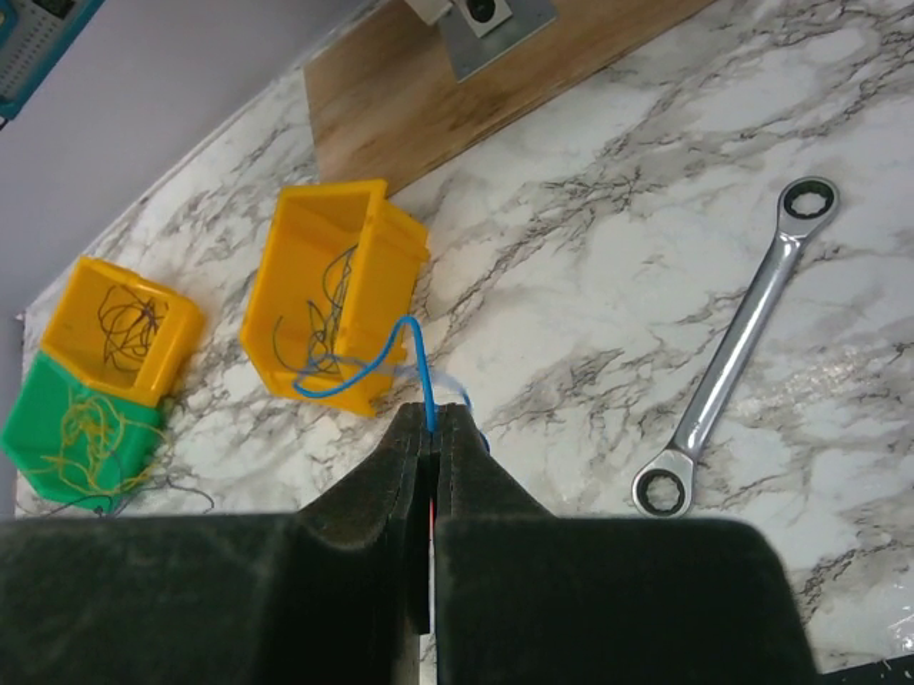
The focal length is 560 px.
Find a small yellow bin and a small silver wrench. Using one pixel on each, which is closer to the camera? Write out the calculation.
Small yellow bin: at (122, 331), depth ≈ 69.4 cm
Small silver wrench: at (674, 464), depth ≈ 33.9 cm
Comparison: 33.9 < 69.4
Closer to the camera: small silver wrench
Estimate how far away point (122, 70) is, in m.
0.632
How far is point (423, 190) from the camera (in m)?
0.512
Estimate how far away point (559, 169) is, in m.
0.444
